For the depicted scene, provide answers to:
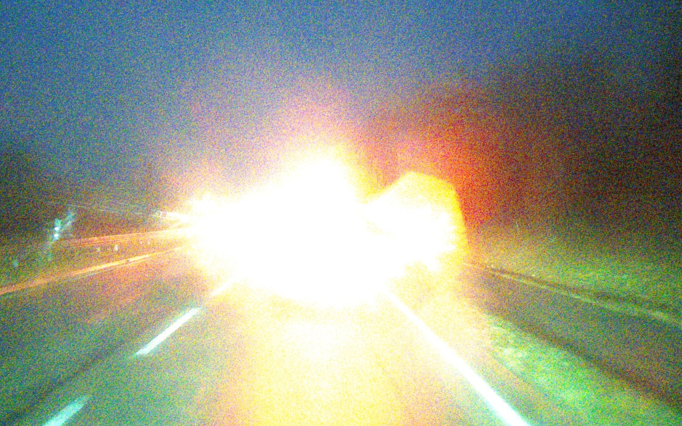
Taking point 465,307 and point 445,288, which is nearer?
point 465,307

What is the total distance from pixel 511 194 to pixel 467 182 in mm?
9399

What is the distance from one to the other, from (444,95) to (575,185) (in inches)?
772

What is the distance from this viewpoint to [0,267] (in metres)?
14.6

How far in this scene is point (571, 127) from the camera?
22470 mm

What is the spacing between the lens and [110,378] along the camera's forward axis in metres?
6.86

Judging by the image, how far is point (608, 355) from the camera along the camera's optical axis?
7.80 meters

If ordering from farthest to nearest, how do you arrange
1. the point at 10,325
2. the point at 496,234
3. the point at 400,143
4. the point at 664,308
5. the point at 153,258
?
the point at 400,143 > the point at 496,234 > the point at 153,258 > the point at 664,308 > the point at 10,325

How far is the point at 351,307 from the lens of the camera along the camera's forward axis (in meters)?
11.0

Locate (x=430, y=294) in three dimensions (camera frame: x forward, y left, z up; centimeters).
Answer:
(1357, -172, -149)

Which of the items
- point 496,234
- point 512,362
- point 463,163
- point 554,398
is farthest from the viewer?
point 463,163

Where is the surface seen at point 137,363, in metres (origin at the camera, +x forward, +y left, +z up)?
(7.61, 2.19, -1.54)

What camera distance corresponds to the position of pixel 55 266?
16.8 m

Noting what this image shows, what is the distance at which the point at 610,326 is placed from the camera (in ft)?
32.9

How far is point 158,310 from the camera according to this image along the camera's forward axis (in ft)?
38.4

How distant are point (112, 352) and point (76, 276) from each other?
9.66 m

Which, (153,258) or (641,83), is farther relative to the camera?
(153,258)

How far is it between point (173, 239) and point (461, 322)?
25908 mm

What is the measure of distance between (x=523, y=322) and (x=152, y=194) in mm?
39940

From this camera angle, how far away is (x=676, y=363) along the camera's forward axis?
286 inches

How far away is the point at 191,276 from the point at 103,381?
10776mm

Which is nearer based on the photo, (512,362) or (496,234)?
(512,362)

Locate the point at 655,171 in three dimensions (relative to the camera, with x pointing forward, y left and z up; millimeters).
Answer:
(18458, -8176, 1017)
